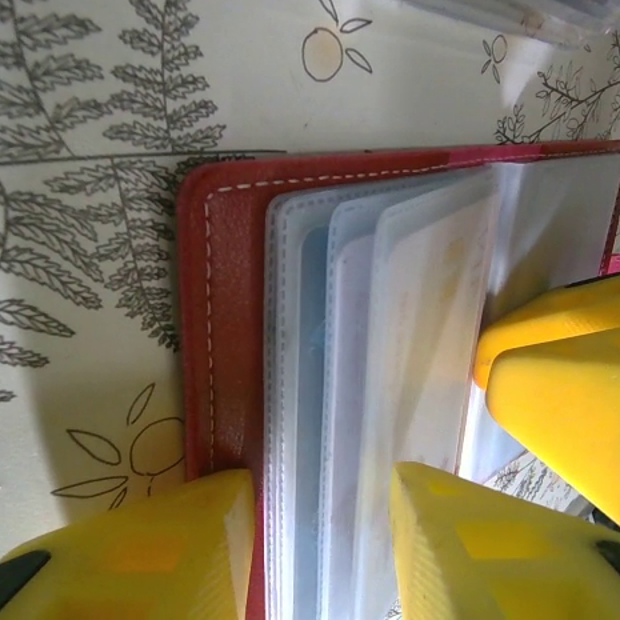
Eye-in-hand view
**Question:** sideways and vertical correction to aim the gripper at the red card holder near <224, 199>?
**Answer:** Left by 14 mm, up by 53 mm.

**Question:** What's the straight-line gap from fingertip to the wallet?
**Answer:** 46 mm.

